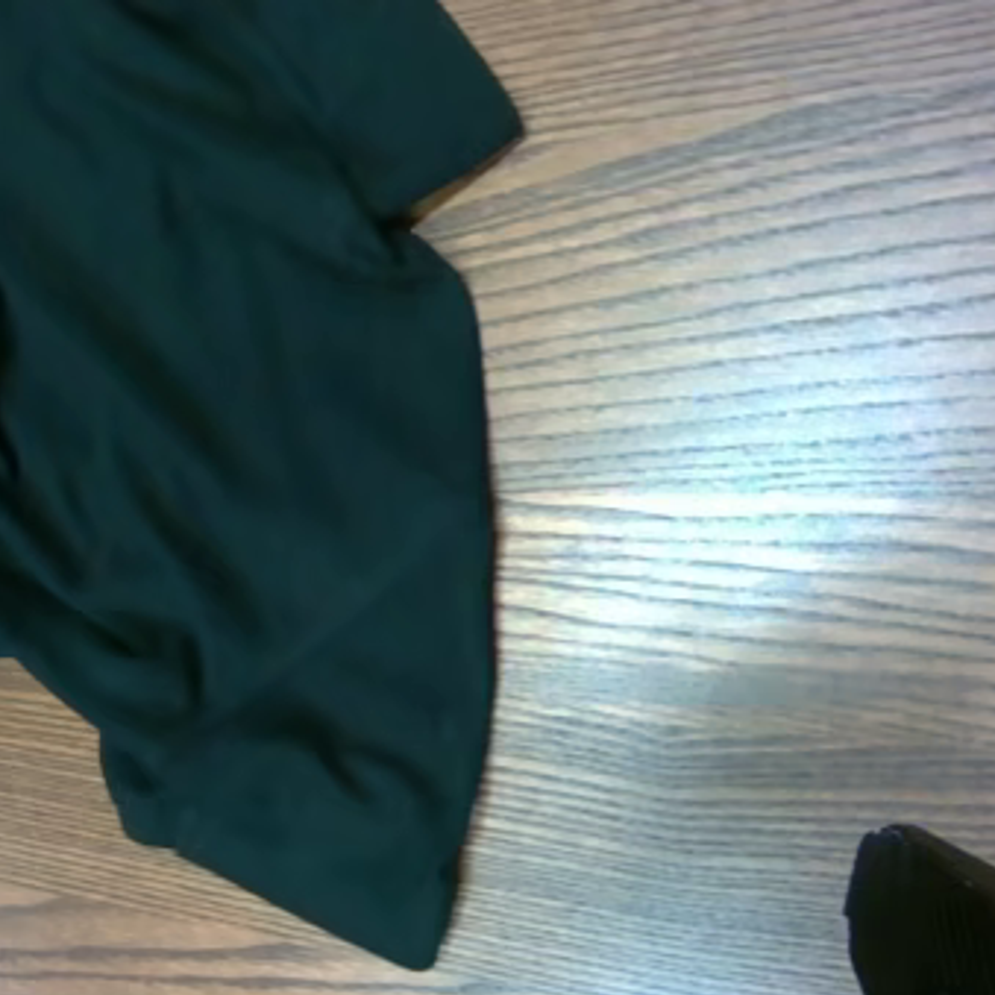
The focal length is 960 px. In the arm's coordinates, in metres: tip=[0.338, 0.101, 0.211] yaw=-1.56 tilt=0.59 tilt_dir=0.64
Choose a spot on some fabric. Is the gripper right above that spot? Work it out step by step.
Fabric: pixel (74, 441)
Spot straight below the gripper: (661, 662)
Error right in the picture ≈ -0.226 m
Error up in the picture ≈ 0.078 m
Picture right, in the arm's axes = (cos(yaw), sin(yaw)) = (cos(-1.56), sin(-1.56)) = (0.011, -1.000)
Picture up, in the arm's axes = (-sin(yaw), cos(yaw)) = (1.000, 0.011)
Move = error right × picture right + error up × picture up = -0.226 × (0.011, -1.000) + 0.078 × (1.000, 0.011) = (0.076, 0.227) m
Goal = tip + move = (0.338, 0.101) + (0.076, 0.227) = (0.414, 0.328) m
Distance to move = √(0.076² + 0.227²) = 0.239 m
Lined up (within 0.02 m)? 0.239 ≥ 0.02, so no
